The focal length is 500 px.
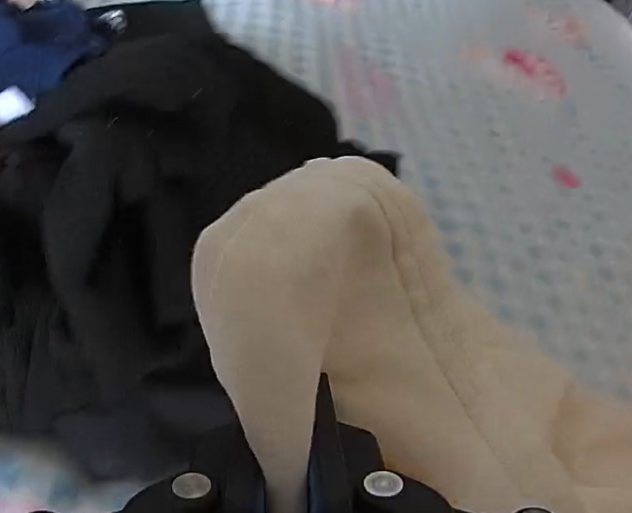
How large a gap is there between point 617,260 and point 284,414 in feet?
1.46

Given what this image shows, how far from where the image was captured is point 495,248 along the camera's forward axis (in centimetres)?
38.5

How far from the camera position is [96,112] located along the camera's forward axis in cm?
19.1

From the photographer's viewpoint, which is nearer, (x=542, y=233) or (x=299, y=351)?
(x=299, y=351)

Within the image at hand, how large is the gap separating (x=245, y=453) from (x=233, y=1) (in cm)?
66.4

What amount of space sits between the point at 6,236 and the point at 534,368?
26.9 centimetres

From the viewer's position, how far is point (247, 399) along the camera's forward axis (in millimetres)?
89

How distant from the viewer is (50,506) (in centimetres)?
16.9

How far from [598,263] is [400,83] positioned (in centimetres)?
30.0

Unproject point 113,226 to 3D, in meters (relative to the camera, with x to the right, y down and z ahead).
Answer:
(-0.076, -0.011, 0.179)

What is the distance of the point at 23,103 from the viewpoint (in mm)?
199

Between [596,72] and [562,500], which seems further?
[596,72]

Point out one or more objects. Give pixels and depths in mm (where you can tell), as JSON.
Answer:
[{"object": "cream garment", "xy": [398, 289]}, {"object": "blue checked bedcover", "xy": [495, 63], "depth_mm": 696}]

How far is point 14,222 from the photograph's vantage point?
0.17 metres

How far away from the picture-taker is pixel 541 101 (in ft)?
2.12

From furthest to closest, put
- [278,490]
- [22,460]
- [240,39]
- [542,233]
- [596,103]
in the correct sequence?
[596,103] > [240,39] > [542,233] > [22,460] > [278,490]

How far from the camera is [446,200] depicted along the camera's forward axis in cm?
41.6

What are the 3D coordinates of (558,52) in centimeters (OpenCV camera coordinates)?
(46.0, -38.0, 80.9)
